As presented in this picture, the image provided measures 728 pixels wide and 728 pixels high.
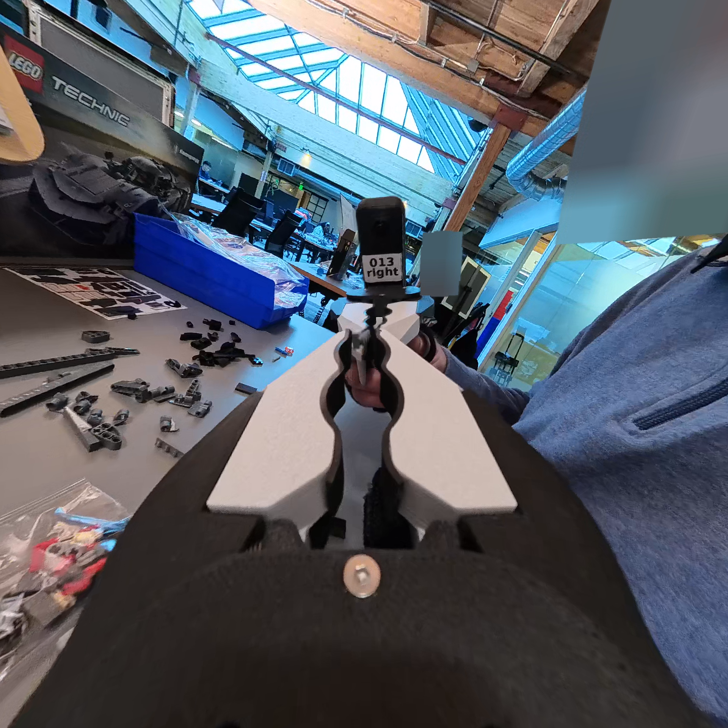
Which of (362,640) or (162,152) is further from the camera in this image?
(162,152)

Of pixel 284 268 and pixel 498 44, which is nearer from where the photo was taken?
pixel 284 268

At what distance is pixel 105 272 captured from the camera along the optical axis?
1.699 ft

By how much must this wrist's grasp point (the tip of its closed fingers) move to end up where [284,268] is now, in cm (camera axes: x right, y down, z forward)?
(-17.2, -19.2, 51.1)

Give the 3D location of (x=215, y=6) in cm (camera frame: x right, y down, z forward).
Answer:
(-227.2, -546.3, 466.4)

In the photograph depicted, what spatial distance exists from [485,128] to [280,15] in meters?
2.729

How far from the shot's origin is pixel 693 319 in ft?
0.731

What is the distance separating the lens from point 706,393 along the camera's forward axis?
0.586 feet

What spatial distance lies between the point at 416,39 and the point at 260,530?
4985 mm

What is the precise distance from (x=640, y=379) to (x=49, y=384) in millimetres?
467

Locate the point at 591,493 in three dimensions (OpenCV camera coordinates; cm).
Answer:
(14.8, 8.4, 19.9)

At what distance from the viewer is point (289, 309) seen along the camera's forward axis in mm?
645

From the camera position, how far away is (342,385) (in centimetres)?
10.6

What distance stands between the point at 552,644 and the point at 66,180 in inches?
27.23

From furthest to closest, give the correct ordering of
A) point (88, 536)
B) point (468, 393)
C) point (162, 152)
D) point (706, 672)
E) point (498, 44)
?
point (498, 44) → point (162, 152) → point (88, 536) → point (706, 672) → point (468, 393)

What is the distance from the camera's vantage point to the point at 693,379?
194mm

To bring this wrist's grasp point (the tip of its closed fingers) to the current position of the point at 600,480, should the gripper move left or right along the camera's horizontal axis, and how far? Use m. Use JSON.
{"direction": "right", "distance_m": 0.153}

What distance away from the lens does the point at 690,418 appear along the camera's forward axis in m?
0.177

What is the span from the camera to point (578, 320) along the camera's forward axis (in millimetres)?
3239

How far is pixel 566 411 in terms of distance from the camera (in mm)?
259

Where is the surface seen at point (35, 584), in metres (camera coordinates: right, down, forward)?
(-0.158, 0.106, 0.147)

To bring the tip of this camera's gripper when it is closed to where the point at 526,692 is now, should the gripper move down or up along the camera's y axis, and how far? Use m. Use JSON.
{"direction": "down", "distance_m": 0.057}

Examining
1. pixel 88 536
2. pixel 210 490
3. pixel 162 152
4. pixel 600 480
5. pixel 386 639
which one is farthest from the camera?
pixel 162 152

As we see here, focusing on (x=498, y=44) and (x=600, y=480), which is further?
(x=498, y=44)

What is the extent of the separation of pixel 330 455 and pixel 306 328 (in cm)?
68.3

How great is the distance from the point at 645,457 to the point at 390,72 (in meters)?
4.902

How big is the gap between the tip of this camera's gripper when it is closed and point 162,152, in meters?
0.696
